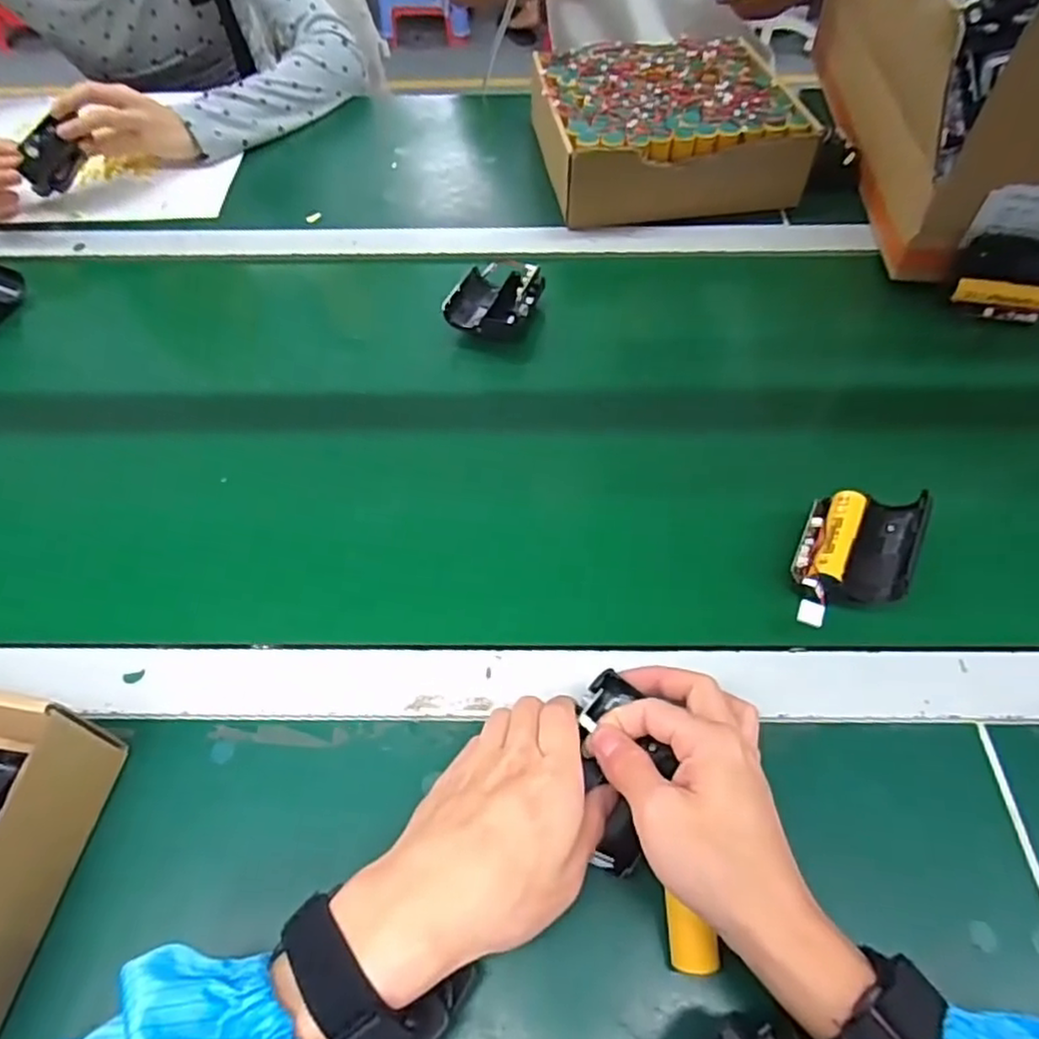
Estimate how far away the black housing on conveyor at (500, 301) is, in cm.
57.7
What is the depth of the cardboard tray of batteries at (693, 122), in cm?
69.2
